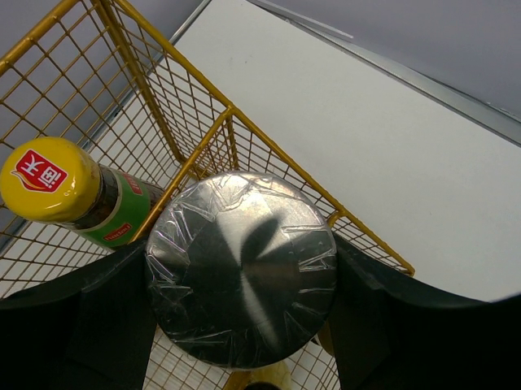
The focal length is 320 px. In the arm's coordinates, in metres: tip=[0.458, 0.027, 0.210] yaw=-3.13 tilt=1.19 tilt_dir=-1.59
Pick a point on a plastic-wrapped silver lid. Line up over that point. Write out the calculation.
Plastic-wrapped silver lid: pixel (241, 249)
Where the gripper would land: (245, 236)
Offset right in the picture ≈ -0.003 m
Offset up in the picture ≈ -0.013 m
Picture right, in the arm's axes = (cos(yaw), sin(yaw)) = (cos(-3.13), sin(-3.13)) = (-1.000, -0.012)
Picture up, in the arm's axes = (-sin(yaw), cos(yaw)) = (0.012, -1.000)
Move = offset right × picture right + offset up × picture up = -0.003 × (-1.000, -0.012) + (-0.013) × (0.012, -1.000) = (0.003, 0.013) m
Target = tip + move = (0.458, 0.027) + (0.003, 0.013) = (0.461, 0.040) m
Distance to move = √(0.003² + 0.013²) = 0.013 m
Lined up before moving (within 0.02 m)? 0.013 < 0.02, so yes
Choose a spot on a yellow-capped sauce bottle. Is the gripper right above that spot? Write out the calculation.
Yellow-capped sauce bottle: pixel (53, 183)
Where the gripper would land: (245, 236)
Offset right in the picture ≈ -0.072 m
Offset up in the picture ≈ 0.012 m
Picture right, in the arm's axes = (cos(yaw), sin(yaw)) = (cos(-3.13), sin(-3.13)) = (-1.000, -0.012)
Picture up, in the arm's axes = (-sin(yaw), cos(yaw)) = (0.012, -1.000)
Move = offset right × picture right + offset up × picture up = -0.072 × (-1.000, -0.012) + 0.012 × (0.012, -1.000) = (0.072, -0.011) m
Target = tip + move = (0.458, 0.027) + (0.072, -0.011) = (0.530, 0.016) m
Distance to move = √(0.072² + (-0.011)²) = 0.073 m
Lined up (within 0.02 m)? 0.073 ≥ 0.02, so no
